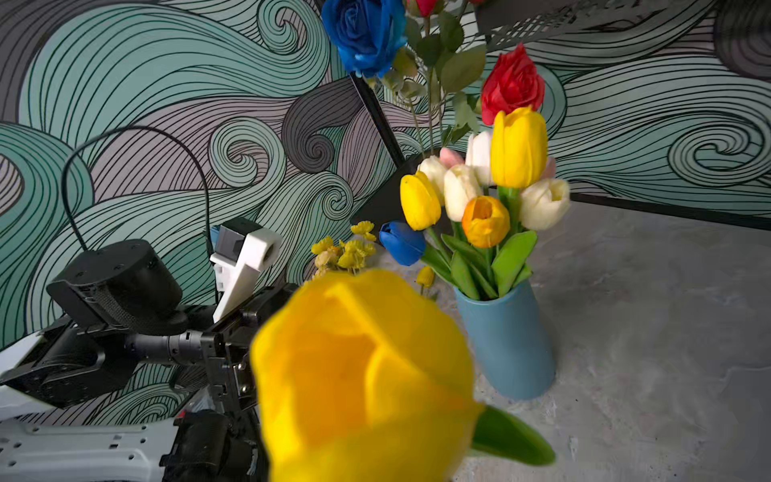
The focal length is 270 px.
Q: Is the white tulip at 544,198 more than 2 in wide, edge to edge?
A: no
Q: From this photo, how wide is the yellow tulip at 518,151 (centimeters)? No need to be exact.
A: About 3 cm, judging by the image.
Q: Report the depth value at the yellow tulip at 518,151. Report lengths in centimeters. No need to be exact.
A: About 16 cm from the camera.
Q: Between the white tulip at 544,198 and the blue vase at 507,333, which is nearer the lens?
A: The closer one is the white tulip.
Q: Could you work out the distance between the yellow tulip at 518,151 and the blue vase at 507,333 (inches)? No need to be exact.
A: That's roughly 8 in.
